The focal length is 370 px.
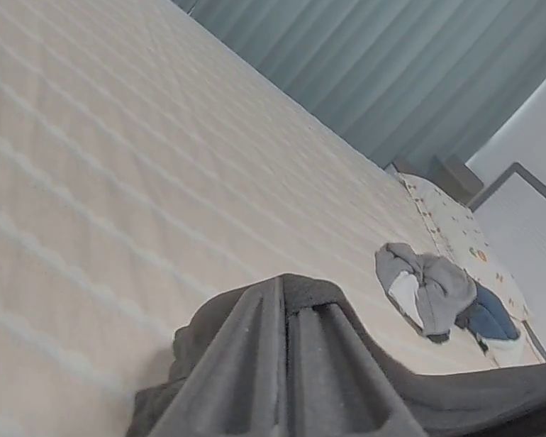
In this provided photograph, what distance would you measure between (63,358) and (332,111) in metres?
1.689

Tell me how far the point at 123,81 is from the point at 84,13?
0.230 m

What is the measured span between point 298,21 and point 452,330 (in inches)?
54.00

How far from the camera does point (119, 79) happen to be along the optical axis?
0.587m

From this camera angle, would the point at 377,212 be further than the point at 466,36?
No

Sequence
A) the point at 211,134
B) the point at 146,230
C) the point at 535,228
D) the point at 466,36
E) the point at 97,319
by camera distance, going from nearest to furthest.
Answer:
the point at 97,319, the point at 146,230, the point at 211,134, the point at 535,228, the point at 466,36

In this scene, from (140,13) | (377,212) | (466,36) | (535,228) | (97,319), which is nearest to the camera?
(97,319)

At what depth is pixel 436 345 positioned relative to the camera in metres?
0.738

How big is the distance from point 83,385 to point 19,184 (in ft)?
0.663

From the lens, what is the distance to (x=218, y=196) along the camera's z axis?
0.580 meters

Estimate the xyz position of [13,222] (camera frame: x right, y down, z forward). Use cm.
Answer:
(-23.9, 1.7, 30.8)

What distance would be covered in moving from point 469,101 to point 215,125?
5.194ft

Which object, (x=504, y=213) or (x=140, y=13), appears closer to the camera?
(x=140, y=13)

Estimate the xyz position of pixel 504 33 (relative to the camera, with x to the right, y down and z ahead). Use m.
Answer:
(1.201, -0.868, 1.502)

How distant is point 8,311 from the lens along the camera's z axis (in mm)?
263

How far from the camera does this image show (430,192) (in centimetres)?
148.5

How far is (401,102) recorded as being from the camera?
68.47 inches

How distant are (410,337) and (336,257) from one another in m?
0.209

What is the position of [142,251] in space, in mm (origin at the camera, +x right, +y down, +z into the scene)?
(-142, 40, 406)

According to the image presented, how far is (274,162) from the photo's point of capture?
82.7 centimetres

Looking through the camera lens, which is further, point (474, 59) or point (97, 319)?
point (474, 59)

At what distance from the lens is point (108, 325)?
0.323 meters

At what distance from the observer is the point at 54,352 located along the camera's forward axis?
0.893 ft
